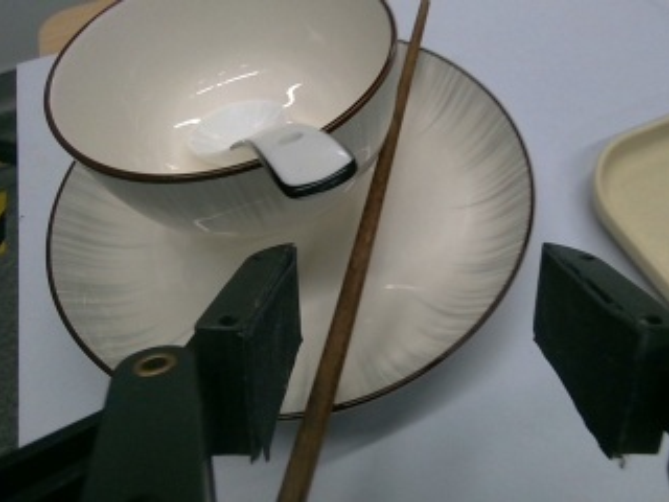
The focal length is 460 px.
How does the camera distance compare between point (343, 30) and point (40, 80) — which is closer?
point (343, 30)

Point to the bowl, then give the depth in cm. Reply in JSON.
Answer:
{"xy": [141, 116], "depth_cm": 17.8}

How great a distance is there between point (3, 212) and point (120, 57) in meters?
1.16

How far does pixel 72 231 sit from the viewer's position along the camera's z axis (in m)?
0.18

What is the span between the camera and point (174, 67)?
0.614ft

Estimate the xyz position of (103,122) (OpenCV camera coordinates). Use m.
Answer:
(-0.080, -0.045, 0.164)

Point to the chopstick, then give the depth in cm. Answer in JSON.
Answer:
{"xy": [368, 233], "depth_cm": 18.0}

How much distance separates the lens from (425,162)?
0.20m

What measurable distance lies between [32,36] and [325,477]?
1.36 m

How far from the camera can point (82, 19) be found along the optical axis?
1.117ft

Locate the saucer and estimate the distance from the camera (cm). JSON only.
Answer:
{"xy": [452, 260], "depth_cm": 17.2}

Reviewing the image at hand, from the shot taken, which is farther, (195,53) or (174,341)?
(195,53)

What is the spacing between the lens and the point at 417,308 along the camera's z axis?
16.4cm

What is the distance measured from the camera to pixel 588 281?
76 millimetres

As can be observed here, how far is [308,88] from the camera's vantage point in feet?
0.65

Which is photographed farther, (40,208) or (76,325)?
(40,208)

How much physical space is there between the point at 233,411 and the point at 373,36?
142mm

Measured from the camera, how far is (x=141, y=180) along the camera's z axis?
0.413 feet

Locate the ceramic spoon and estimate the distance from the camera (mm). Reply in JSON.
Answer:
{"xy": [277, 157], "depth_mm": 103}

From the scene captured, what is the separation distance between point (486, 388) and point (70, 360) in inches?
6.14

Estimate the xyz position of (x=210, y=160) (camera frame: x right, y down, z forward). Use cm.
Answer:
(-4.9, -3.6, 18.6)
